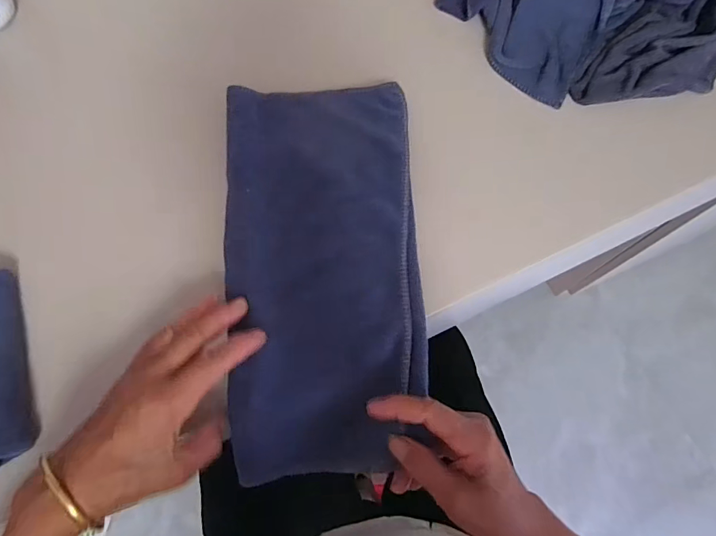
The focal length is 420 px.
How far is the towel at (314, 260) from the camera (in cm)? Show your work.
Endpoints: (326, 90), (334, 473)
Physical size ≈ 32.9 cm
Apparent size = √((334 - 326)² + (473 - 90)²) = 383 px
Distance from the camera = focal length · physical size / apparent size = 420 · 32.9 / 383 = 36.1 cm
